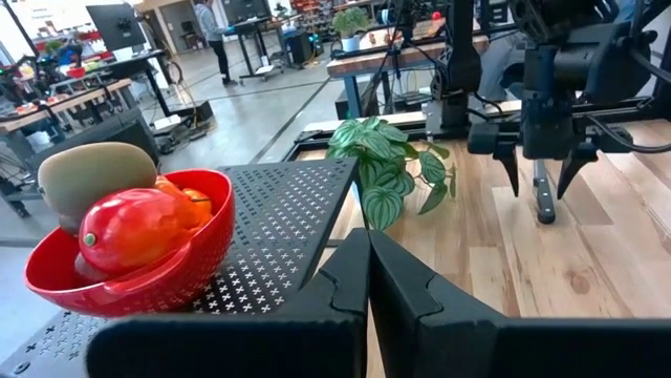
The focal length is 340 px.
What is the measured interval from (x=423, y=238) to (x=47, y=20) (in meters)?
5.41

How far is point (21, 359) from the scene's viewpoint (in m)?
0.26

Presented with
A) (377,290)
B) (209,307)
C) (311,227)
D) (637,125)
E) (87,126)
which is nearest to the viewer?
(377,290)

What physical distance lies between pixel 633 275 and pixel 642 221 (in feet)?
0.34

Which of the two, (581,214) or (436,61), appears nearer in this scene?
(581,214)

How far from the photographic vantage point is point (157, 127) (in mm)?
4344

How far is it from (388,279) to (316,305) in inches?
0.85

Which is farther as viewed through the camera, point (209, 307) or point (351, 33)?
point (351, 33)

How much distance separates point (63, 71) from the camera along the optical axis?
3.44 m

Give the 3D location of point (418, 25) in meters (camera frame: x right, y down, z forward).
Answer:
(0.428, -0.875, 1.778)

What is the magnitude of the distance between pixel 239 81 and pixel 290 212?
6.55 m

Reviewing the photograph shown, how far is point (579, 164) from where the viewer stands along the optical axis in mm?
433

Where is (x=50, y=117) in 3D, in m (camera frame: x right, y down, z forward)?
(-2.574, -0.672, 3.016)

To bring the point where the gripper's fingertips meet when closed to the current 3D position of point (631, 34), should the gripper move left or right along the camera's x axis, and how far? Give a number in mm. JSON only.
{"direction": "right", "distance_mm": 266}

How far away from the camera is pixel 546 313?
13.59 inches

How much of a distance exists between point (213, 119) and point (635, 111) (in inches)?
195.93

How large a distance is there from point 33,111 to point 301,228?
376.8cm

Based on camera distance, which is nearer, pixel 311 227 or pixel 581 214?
pixel 311 227

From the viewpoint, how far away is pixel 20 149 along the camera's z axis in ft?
9.86

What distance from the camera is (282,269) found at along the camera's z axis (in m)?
0.29

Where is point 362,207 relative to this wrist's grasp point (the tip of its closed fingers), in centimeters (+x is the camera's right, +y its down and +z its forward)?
(2.3, 0.2, 35.2)

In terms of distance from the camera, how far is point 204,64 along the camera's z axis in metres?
6.25

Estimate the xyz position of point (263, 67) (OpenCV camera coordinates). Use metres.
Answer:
(-1.380, -2.319, 6.328)

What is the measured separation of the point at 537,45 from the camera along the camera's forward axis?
397 mm

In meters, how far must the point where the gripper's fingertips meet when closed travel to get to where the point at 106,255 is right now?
0.17

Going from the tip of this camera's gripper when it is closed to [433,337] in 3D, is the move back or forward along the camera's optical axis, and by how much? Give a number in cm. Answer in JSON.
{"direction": "back", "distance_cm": 5.7}

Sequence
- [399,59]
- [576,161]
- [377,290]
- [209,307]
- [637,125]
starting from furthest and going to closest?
[399,59] > [637,125] > [576,161] > [209,307] > [377,290]
